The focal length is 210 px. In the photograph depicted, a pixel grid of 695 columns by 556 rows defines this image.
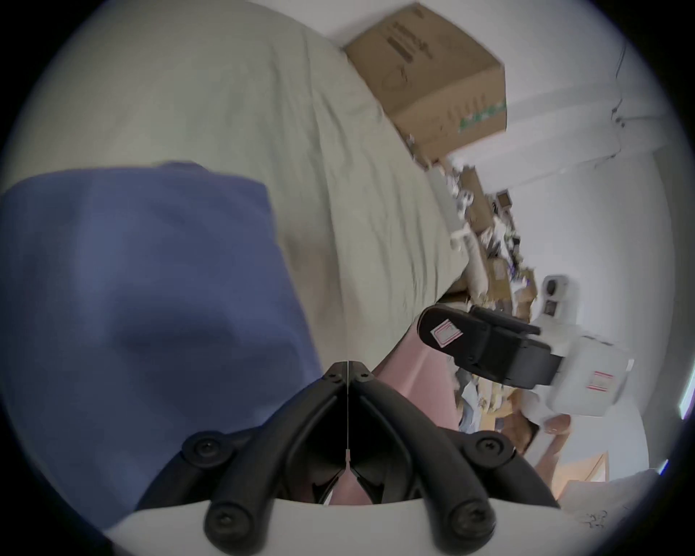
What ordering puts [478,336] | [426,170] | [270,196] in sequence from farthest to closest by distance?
[426,170], [270,196], [478,336]

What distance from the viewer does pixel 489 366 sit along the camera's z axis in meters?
0.11

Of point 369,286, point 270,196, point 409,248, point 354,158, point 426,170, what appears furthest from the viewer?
point 426,170

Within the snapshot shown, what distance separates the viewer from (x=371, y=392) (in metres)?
0.07

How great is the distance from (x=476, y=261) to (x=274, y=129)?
1.28 metres

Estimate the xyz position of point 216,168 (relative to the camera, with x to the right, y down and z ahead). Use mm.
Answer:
(-106, -89, 128)

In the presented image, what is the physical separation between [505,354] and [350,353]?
0.459ft

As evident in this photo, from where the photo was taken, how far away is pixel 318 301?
18.1cm

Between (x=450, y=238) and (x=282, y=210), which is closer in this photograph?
(x=282, y=210)

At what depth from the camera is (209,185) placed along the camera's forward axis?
122mm

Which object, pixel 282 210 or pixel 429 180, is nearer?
pixel 282 210

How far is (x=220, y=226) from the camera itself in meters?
0.13

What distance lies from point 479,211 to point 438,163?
66.0cm

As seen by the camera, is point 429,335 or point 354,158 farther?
point 354,158

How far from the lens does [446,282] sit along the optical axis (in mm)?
524

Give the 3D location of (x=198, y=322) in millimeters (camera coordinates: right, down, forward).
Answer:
(-92, 27, 104)

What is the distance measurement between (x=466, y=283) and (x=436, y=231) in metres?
0.76

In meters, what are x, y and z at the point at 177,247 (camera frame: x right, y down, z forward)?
(-0.108, -0.020, 0.101)

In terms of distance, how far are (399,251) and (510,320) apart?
0.23 m

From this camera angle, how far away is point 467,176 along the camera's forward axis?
1.38 metres

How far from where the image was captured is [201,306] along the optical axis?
0.11 metres

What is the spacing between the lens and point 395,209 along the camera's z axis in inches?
14.27

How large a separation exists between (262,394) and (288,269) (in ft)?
0.33
